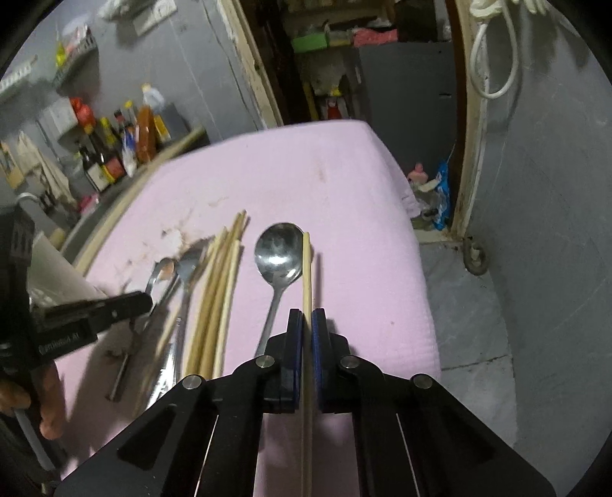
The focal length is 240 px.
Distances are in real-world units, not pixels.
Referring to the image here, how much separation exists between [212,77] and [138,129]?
292 millimetres

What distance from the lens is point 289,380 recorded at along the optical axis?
0.070 meters

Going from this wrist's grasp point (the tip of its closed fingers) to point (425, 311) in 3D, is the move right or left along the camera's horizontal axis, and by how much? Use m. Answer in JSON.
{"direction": "right", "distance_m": 0.073}

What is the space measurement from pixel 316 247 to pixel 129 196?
519 millimetres

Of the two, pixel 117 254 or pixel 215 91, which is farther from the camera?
pixel 215 91

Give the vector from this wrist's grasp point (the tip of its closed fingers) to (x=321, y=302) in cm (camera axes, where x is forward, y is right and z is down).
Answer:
(1.8, 1.0, -0.7)

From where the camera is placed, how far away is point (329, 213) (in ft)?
0.658

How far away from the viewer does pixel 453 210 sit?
3.067ft

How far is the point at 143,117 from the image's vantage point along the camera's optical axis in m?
0.527

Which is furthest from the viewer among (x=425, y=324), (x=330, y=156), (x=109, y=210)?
(x=109, y=210)

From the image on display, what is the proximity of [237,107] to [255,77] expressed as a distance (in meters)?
0.118

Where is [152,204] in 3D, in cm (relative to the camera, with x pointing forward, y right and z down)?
(34.0, -26.1, -8.8)

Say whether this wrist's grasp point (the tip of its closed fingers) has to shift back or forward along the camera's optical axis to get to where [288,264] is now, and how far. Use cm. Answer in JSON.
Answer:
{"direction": "forward", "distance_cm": 3.1}

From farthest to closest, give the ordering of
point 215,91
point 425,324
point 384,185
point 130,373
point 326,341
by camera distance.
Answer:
point 215,91 > point 384,185 > point 130,373 > point 425,324 > point 326,341

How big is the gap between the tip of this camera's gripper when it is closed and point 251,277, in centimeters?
6.7

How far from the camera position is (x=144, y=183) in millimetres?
455

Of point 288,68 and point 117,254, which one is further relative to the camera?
point 288,68

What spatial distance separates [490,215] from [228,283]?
3.236ft

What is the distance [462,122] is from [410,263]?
0.855 metres

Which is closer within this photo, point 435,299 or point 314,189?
point 314,189

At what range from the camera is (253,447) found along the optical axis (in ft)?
0.142

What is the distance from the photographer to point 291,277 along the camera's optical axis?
161 millimetres

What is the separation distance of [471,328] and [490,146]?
2.253 ft

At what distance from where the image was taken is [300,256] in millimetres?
160

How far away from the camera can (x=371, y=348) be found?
12.0 centimetres

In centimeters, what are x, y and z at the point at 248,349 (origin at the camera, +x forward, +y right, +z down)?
(13.9, -3.5, 6.0)

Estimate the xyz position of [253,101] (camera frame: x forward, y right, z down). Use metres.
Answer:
(0.614, -0.158, -0.482)
